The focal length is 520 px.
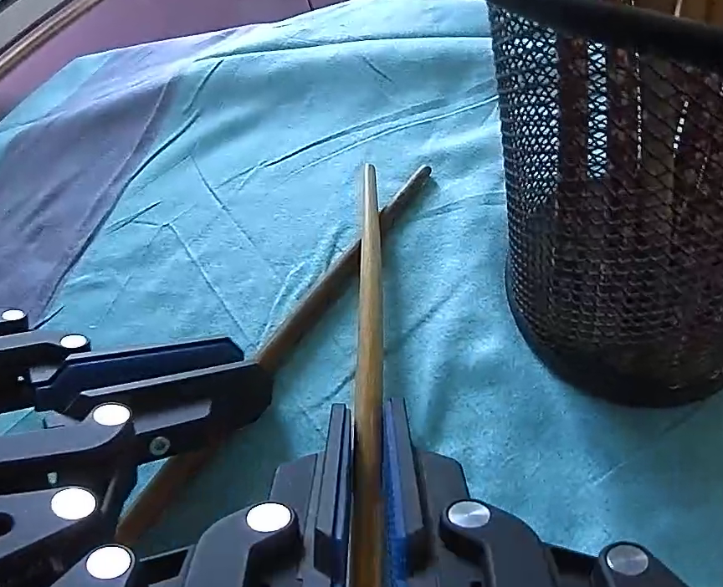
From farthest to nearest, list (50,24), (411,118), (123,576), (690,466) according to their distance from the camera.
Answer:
(50,24) > (411,118) > (690,466) > (123,576)

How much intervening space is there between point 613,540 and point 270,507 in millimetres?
74

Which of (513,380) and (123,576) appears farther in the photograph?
(513,380)

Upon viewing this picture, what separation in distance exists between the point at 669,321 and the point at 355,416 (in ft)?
0.237

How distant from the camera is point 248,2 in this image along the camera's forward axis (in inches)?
32.57

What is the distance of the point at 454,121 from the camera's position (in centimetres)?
19.4

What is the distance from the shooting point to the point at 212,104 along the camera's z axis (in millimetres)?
242

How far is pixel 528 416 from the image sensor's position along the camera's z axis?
4.64 inches

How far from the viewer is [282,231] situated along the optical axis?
17.9 cm

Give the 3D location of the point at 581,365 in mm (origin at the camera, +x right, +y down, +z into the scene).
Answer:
(53, 17, 114)

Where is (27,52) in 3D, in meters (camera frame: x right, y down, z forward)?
(-0.421, -0.304, 0.494)

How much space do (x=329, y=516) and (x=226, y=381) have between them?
0.175ft

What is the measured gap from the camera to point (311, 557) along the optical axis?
0.072m

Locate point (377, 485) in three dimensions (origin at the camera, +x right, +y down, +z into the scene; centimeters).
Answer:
(0.3, 4.1, 10.4)

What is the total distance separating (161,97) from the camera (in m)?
0.256

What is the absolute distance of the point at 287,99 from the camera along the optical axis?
23.0 centimetres

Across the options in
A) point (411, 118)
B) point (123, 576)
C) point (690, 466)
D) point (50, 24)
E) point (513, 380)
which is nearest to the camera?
point (123, 576)

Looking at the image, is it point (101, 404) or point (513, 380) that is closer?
point (101, 404)

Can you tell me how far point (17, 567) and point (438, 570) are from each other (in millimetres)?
65

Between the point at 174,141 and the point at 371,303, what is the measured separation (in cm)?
15.9

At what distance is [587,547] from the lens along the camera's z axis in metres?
0.095

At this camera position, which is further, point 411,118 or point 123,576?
point 411,118

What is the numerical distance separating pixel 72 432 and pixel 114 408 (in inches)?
0.48
